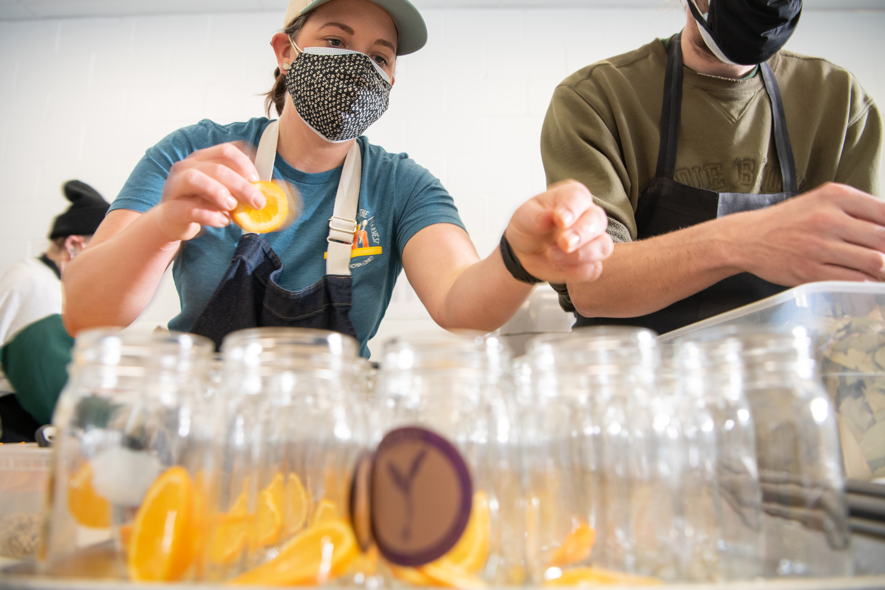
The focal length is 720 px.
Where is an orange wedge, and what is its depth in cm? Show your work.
Pixel: (307, 557)
Opposite edges: (230, 583), (355, 537)
Span in pixels = sqrt((355 - 230)^2 + (583 - 537)^2) = 133 px
Physical span: about 7.1 cm
Distance = focal length * physical span / span in pixels = 720 * 7.1 / 133 = 38.4 cm
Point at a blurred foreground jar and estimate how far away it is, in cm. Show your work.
Pixel: (285, 460)
Opposite edges: (278, 584), (292, 328)
Span in pixels = sqrt((292 - 278)^2 + (584 - 328)^2) = 256 px
Physical span: about 15.5 cm
Distance = focal length * physical span / span in pixels = 720 * 15.5 / 256 = 43.6 cm
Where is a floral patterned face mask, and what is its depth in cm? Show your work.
Pixel: (337, 91)
Opposite edges: (290, 67), (381, 114)
Span in pixels = sqrt((381 - 290)^2 + (114 - 67)^2) = 102 px
Physical span: about 15.7 cm
Distance = focal length * physical span / span in pixels = 720 * 15.7 / 102 = 110.8 cm
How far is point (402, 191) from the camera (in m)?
1.18
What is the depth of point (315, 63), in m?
1.08
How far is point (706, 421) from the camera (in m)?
0.46
